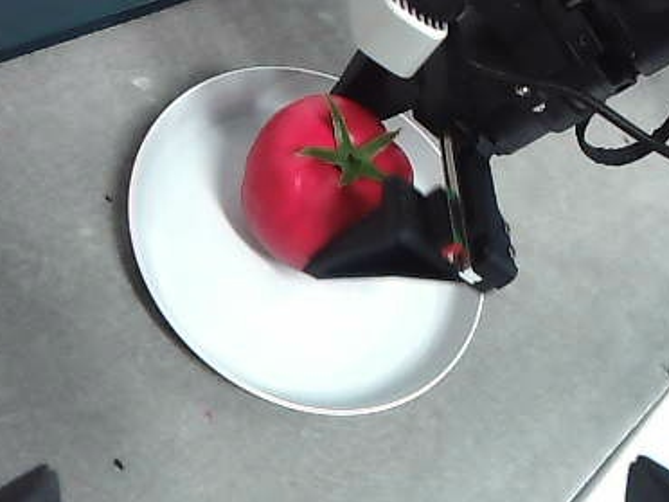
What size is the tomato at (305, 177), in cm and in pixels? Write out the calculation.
Actual size ≈ 7.3 cm
Endpoints: (249, 223), (376, 120)
Size in the image = √((376 − 249)² + (223 − 120)²) = 164 px
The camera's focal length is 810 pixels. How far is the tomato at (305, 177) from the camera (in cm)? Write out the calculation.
Depth = focal length × actual size ÷ size in the image = 810 × 7.3 ÷ 164 = 36.1 cm
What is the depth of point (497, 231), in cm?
32.9
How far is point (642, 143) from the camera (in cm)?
35.8
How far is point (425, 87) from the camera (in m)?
0.344
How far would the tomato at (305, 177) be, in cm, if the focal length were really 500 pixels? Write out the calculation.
Depth = focal length × actual size ÷ size in the image = 500 × 7.3 ÷ 164 = 22.3 cm
